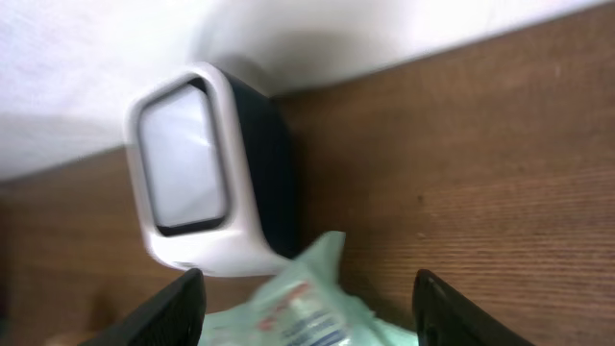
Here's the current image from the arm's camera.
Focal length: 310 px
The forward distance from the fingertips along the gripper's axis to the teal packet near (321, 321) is 4 cm.
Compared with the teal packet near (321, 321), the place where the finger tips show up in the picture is higher.
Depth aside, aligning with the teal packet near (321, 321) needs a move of 1 cm right and 6 cm down.
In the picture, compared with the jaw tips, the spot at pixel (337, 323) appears lower.
